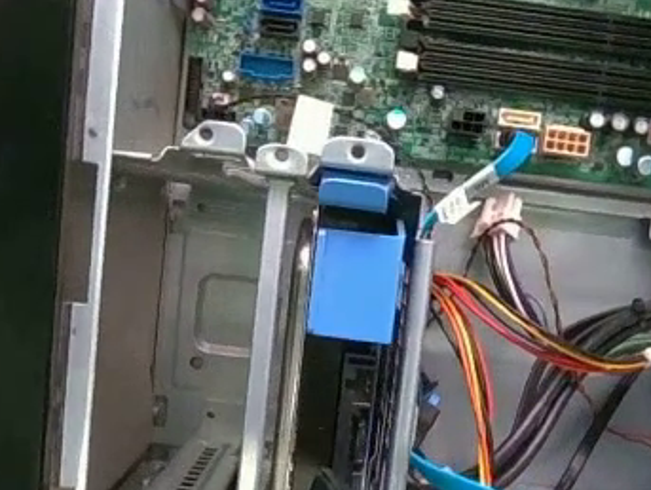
Query: How much larger is the depth of the surface at (219, 198) than that of the surface at (92, 111), in millimeters? Tell me briefly.
Result: 170 mm.
Query: If I drew a straight line from the surface at (247, 280) to the surface at (171, 52), how long would it be, in millimeters? Answer in a sentence.
Result: That's roughly 103 mm.
Query: Give me the range from the camera to the surface at (247, 280). In millimeters, please. Answer in a sentence.
Result: It's 350 mm away.
Query: Find the distance between the surface at (490, 375) and the camera. In millimeters, please. Answer in a sentence.
Result: It's 339 mm away.
Query: What's the camera depth reading for the surface at (171, 52), in millimeters? Tell me briefly.
Result: 316 mm or so.
Query: Estimate how far from the lens the surface at (240, 225) is. In millimeters, please. Tell me briefly.
Result: About 349 mm.
Query: camera to the surface at (183, 101) distance pls
In millimeters, please. Answer in a sentence.
Result: The depth is 334 mm.
